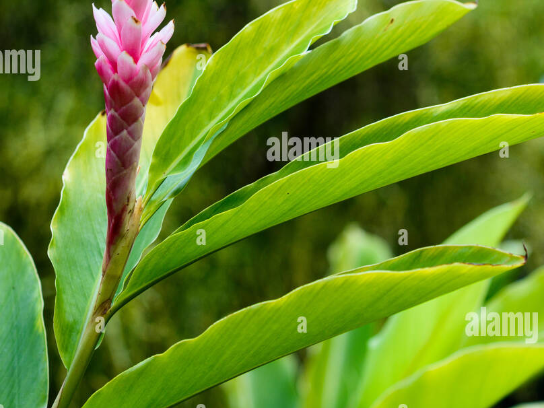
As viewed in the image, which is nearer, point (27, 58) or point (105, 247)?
point (105, 247)

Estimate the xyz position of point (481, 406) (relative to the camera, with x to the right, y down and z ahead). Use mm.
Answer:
(165, 160, 538)

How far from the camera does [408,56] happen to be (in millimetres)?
1865

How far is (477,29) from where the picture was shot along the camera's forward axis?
1.82 metres

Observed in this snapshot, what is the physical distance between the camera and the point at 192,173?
36cm

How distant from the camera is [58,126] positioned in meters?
1.62

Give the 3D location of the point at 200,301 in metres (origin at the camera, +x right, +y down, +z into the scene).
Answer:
(-0.18, 0.25, 1.76)

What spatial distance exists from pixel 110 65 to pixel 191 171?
64 mm

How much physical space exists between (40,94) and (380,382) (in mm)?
1273

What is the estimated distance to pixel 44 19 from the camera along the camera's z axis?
173cm

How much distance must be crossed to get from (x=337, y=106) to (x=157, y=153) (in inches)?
62.4

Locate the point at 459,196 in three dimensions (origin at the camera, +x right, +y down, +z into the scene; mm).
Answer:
(546, -20, 1972)

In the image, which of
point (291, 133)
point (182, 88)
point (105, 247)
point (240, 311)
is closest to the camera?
point (240, 311)

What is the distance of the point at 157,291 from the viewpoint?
5.57 ft

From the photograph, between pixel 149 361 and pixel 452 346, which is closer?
pixel 149 361

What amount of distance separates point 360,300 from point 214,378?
0.28ft

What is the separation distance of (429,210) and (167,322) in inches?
32.2

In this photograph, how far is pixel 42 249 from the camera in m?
1.64

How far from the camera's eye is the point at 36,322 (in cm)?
40

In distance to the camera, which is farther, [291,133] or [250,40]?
[291,133]

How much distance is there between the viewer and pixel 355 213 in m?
1.92

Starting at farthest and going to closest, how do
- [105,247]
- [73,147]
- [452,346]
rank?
1. [73,147]
2. [452,346]
3. [105,247]

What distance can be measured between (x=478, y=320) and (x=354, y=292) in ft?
1.31
